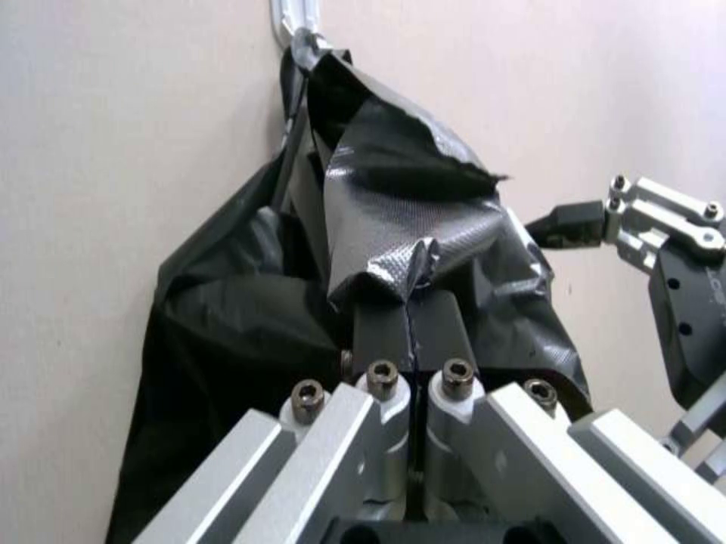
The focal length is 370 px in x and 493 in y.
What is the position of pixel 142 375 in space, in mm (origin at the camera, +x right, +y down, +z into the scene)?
(-146, 51, 243)

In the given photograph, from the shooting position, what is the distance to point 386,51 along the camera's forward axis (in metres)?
0.36

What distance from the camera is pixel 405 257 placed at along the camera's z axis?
13.4cm

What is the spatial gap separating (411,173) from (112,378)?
0.723 ft

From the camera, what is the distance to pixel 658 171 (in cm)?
70.7

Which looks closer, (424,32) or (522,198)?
(424,32)

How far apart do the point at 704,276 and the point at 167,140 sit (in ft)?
1.04

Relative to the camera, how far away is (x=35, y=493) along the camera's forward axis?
22.0 centimetres

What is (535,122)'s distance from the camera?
49.2 centimetres

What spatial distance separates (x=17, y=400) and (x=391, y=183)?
240mm

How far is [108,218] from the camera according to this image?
0.783ft

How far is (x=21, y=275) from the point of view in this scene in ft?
0.71

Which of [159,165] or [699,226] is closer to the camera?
[699,226]

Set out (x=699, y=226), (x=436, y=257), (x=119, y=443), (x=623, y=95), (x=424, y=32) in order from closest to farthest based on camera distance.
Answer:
(x=436, y=257) → (x=699, y=226) → (x=119, y=443) → (x=424, y=32) → (x=623, y=95)

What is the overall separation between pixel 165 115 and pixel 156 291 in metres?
0.09

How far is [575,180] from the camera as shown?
0.55 metres

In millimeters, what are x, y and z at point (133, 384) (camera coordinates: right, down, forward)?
(-154, 56, 246)

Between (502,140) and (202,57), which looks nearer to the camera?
(202,57)

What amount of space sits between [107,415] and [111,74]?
6.59 inches

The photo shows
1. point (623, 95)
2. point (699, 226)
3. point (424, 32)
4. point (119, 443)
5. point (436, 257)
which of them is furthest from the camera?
point (623, 95)

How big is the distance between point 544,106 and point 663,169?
1.339ft

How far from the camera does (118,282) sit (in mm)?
241

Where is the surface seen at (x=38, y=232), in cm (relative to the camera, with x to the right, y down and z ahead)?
(-19.6, -1.8, 22.0)
